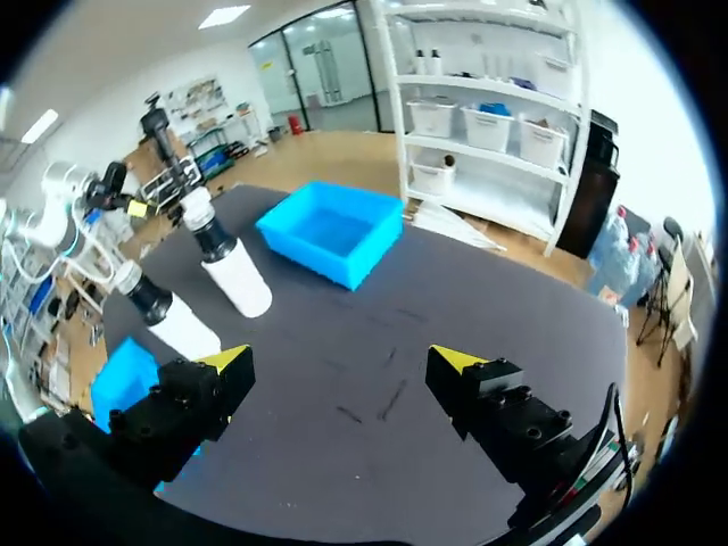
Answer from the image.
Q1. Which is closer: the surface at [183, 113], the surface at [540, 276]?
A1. The surface at [540, 276]

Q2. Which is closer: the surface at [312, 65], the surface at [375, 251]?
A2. The surface at [375, 251]

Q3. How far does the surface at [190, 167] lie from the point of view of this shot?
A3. 2.76 m

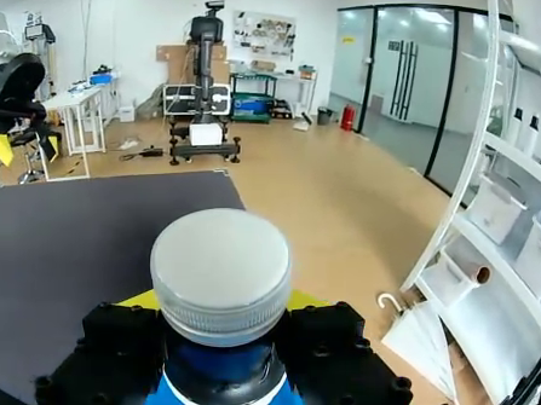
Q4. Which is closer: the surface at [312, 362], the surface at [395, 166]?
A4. The surface at [312, 362]

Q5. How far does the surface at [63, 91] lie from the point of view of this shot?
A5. 2.80 m

